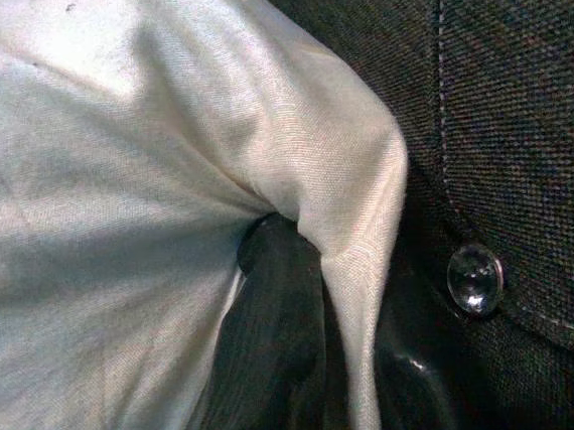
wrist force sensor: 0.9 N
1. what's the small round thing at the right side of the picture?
It's a shiny, clear button or stud on the dark fabric.
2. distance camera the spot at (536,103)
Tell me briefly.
2.4 inches, roughly.
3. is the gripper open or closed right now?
It looks closed, pinching a fold of fabric.
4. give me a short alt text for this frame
Close-up of pale cloth against dark woven fabric
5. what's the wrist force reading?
The wrist force sensor reads 0.9 N.
